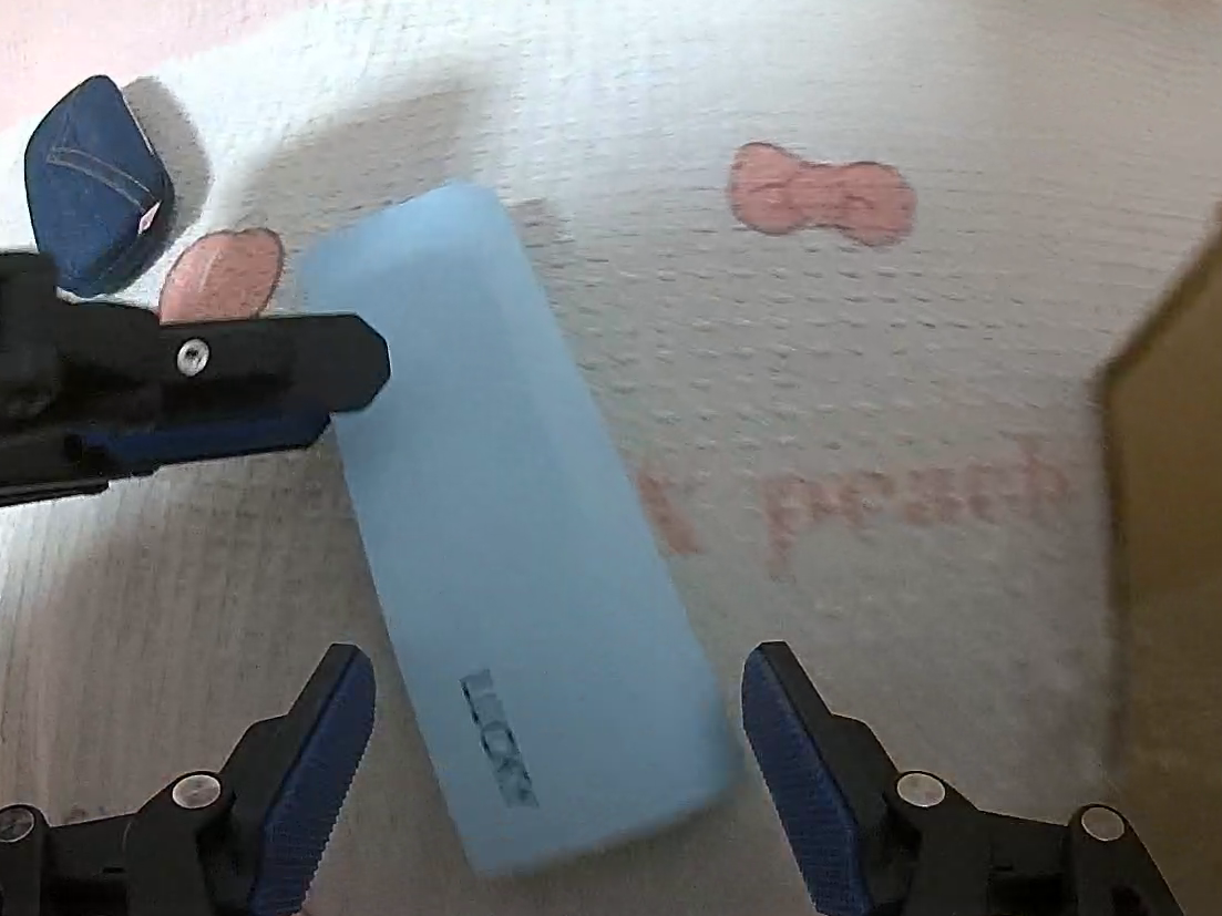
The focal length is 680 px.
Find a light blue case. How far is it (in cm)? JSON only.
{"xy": [564, 697], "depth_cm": 13.2}
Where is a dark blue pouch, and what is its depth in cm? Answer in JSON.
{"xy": [96, 183], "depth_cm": 22.0}
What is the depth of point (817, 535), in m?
0.15
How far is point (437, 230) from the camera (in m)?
0.17
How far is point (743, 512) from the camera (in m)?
0.16
